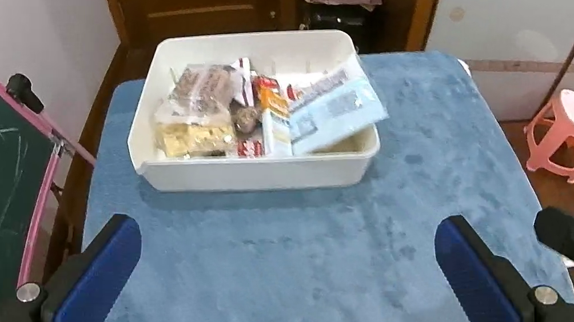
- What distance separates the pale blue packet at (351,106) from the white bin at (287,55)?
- 7 inches
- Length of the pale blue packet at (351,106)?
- 5 inches
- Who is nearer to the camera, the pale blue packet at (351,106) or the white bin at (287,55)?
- the pale blue packet
